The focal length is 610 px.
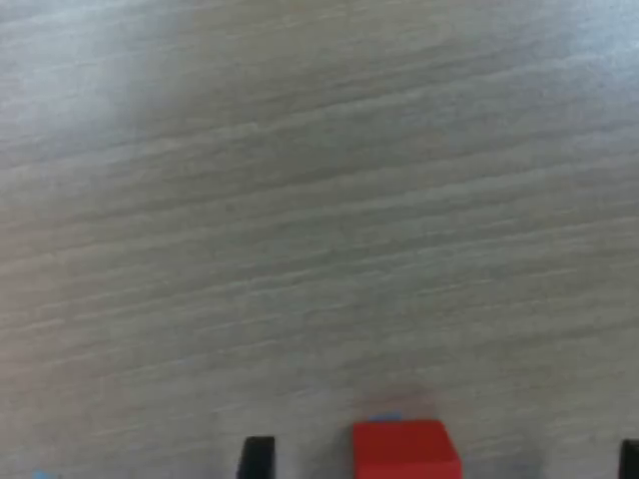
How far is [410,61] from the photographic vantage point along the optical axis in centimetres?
16.0

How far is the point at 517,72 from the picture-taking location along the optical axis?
16.1 cm

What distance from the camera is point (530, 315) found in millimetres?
170

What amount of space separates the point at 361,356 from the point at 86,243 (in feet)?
0.27

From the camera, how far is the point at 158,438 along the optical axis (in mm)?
174

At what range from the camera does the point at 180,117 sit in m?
0.16

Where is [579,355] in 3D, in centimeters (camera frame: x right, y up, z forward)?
(7.3, -3.2, 17.1)

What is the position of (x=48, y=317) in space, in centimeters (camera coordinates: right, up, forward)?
(-7.4, -2.1, 16.9)

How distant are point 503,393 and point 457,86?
8.6 cm

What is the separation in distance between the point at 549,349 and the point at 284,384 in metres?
0.07

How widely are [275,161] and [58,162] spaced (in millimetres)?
57

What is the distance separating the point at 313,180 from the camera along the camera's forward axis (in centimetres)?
16.4

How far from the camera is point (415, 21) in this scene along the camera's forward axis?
0.16 m

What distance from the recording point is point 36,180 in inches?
6.44

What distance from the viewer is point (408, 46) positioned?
0.16 m

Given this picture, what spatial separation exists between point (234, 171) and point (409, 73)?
5.3 cm

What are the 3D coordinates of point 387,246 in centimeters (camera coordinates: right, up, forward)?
(1.9, -0.2, 16.7)

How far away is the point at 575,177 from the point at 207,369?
113 mm
